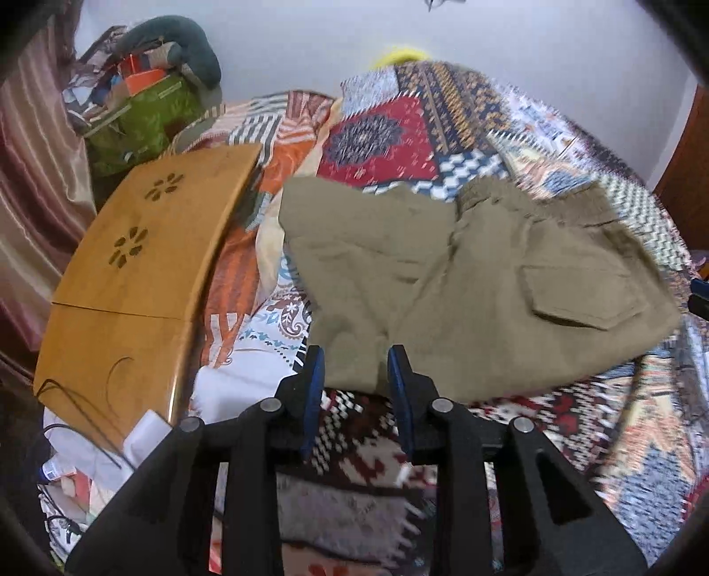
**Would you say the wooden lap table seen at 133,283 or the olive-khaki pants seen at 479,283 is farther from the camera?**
wooden lap table

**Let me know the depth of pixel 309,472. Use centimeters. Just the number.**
11.0

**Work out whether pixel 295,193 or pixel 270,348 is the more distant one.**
pixel 295,193

